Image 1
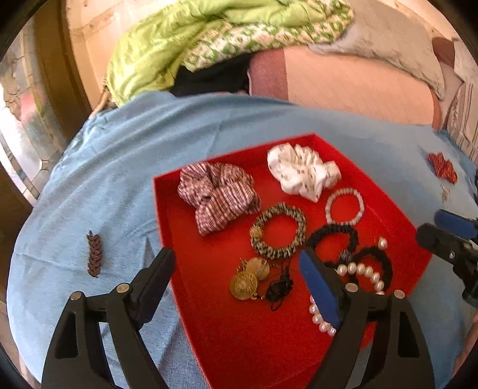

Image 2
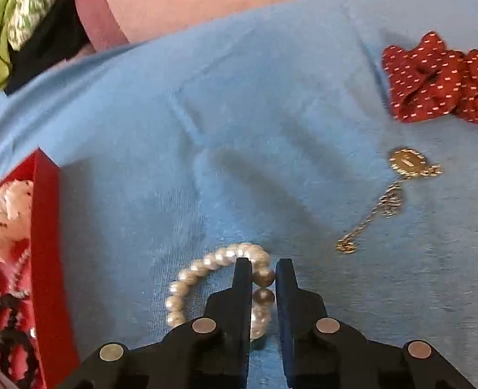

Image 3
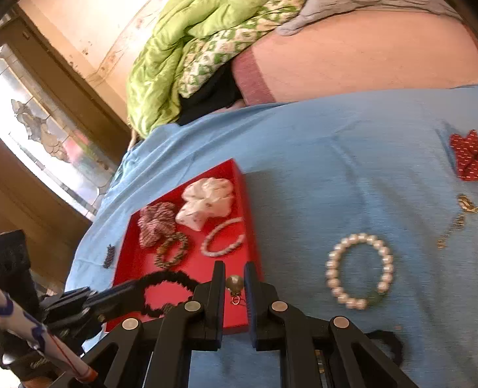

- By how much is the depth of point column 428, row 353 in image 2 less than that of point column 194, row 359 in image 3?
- 0.095 m
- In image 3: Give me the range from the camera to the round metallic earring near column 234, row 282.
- about 0.112 m
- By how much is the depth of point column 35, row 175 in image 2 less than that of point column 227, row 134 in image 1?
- 0.089 m
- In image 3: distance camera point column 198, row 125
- about 0.524 m
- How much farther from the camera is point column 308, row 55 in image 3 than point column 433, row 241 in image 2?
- 0.232 m
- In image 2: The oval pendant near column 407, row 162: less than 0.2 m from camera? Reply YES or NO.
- YES
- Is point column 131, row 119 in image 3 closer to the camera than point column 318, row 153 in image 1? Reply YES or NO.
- NO
